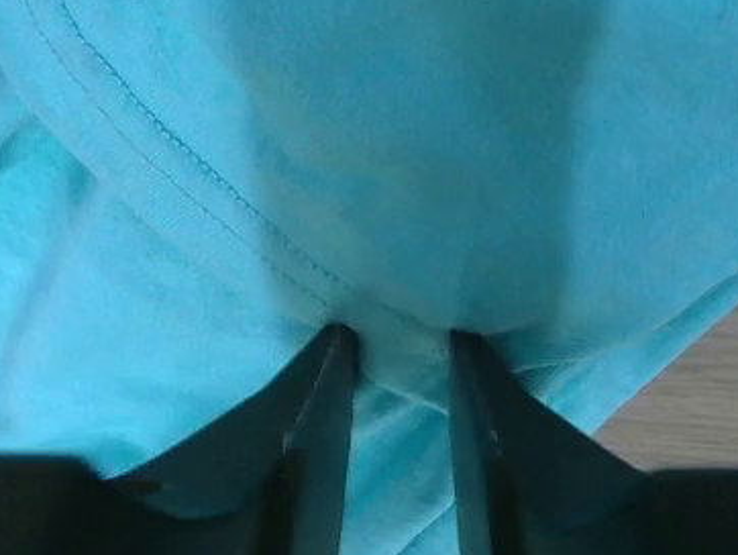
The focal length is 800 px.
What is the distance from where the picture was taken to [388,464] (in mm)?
160

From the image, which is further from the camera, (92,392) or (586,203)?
(92,392)

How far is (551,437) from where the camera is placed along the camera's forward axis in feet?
0.300

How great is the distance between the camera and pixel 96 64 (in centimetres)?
12.2

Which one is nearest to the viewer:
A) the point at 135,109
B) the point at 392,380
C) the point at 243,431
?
the point at 243,431

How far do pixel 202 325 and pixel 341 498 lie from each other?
1.60 inches

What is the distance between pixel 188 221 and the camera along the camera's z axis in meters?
0.134

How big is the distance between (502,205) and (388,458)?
6.5cm

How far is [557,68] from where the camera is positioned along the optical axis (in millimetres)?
107

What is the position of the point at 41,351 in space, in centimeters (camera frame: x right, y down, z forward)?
(-6.6, 1.5, 16.6)

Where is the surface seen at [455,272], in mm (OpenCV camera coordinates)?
(14, -1, 126)

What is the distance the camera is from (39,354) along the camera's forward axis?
0.546 ft

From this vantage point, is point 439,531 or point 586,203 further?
point 439,531

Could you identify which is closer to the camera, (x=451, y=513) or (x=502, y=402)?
(x=502, y=402)

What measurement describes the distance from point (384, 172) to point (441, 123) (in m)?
0.012

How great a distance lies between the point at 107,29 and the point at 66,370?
0.253 ft

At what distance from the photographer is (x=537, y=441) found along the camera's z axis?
9.0 cm

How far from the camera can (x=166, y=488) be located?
74mm

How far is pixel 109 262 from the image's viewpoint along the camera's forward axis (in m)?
0.148

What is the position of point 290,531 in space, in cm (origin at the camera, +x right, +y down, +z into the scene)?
(-0.8, 2.6, 8.4)

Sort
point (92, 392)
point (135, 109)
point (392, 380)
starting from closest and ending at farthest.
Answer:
1. point (135, 109)
2. point (392, 380)
3. point (92, 392)

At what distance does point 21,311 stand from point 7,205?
24 millimetres

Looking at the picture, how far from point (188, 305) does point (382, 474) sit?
0.168 ft
